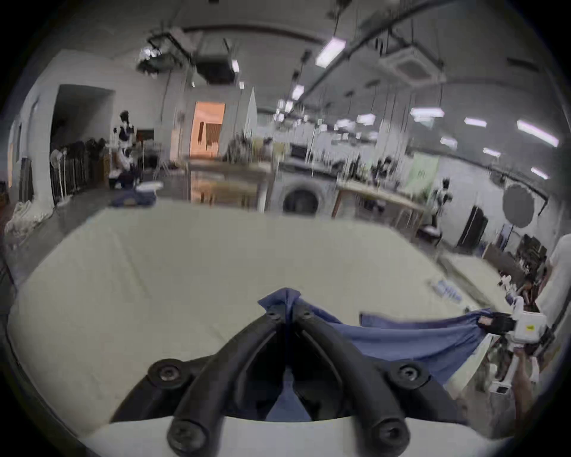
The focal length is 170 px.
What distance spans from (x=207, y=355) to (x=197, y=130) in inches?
274.40

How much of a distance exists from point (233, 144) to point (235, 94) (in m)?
5.24

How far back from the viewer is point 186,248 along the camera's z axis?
54.8 cm

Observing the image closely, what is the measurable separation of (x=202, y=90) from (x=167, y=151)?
2630 mm

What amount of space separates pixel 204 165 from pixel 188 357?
60.01 inches

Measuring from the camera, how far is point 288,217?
3.384 ft

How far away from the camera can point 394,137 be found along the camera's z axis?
207.24 inches

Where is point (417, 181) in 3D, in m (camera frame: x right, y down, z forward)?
(4.044, -1.458, 4.028)

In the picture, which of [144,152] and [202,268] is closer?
[202,268]

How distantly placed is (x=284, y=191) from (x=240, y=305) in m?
1.26

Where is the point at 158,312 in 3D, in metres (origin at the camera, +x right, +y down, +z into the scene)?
(-0.310, 0.204, 0.306)

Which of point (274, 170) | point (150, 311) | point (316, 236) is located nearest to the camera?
point (150, 311)

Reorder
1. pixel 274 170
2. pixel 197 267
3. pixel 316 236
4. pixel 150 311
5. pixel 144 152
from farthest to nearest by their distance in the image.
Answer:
pixel 144 152, pixel 274 170, pixel 316 236, pixel 197 267, pixel 150 311

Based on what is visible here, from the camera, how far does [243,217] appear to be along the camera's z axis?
35.44 inches

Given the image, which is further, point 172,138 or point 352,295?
point 172,138

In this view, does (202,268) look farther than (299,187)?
No

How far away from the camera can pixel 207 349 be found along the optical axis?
0.28m

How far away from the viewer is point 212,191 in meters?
1.63

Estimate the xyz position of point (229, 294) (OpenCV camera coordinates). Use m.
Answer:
(-0.155, 0.182, 0.430)

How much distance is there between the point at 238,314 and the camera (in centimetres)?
38.1

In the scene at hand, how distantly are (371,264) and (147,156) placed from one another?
232.62 inches

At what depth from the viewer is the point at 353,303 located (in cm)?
49.1

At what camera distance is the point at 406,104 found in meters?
4.52
